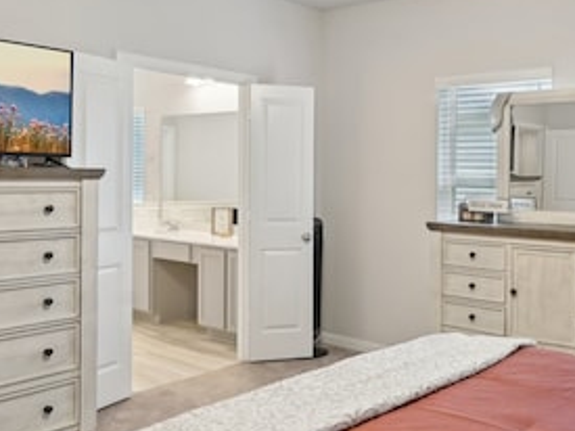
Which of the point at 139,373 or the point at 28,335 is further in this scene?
the point at 139,373

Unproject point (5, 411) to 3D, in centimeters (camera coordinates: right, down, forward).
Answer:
(-120, 86, 332)

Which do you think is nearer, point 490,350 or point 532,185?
point 490,350

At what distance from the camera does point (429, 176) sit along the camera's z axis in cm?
463

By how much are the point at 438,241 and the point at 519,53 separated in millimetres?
1384

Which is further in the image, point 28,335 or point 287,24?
point 287,24

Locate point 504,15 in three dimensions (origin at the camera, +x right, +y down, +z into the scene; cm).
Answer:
(143, -133, 412)

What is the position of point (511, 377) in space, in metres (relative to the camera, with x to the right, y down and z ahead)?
(0.72, 0.53, 2.05)

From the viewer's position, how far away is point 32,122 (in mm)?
3536

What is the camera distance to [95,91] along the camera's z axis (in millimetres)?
3964

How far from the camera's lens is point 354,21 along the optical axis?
508 cm

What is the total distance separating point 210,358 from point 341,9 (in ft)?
9.28

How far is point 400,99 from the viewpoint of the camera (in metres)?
4.79

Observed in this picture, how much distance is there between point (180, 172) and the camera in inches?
261

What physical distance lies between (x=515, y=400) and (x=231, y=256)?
371cm

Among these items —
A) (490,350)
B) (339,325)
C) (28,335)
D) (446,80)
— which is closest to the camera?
(490,350)

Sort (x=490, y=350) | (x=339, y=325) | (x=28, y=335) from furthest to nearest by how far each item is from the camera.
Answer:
(x=339, y=325) → (x=28, y=335) → (x=490, y=350)

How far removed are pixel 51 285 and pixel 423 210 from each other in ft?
7.95

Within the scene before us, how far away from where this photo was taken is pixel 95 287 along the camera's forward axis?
11.8ft

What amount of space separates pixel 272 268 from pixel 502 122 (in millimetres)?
1960

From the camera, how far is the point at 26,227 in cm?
334

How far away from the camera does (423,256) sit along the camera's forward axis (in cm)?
470

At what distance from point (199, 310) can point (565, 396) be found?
4182 mm
